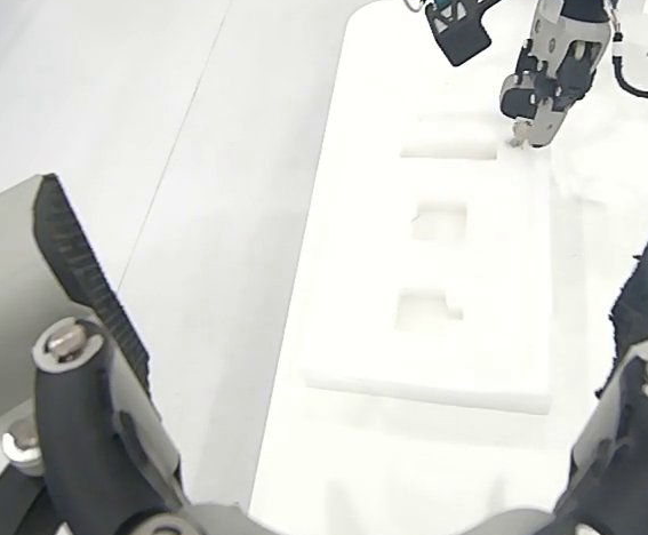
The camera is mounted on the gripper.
> Which is more close to camera, the spot at pixel column 204, row 200 or the spot at pixel column 410, row 193?
The spot at pixel column 410, row 193
> Give me the depth of the spot at pixel column 170, row 406.
46.4 inches
> depth of the spot at pixel column 303, row 110
58.4 inches
> How much distance separates the camera from the spot at pixel column 383, row 169?
21.6 inches
> Roughly how far is the spot at pixel column 383, row 169 from the spot at pixel column 292, row 462 in the actual scene?
11.1 inches
> So how far away from us is the spot at pixel column 568, row 98 in this picture?
16.3 inches
> What's the camera depth reading for the spot at pixel column 292, row 462?
17.7 inches
> Measure the spot at pixel column 410, row 193 to the spot at pixel column 303, row 110, straight line.
40.7 inches
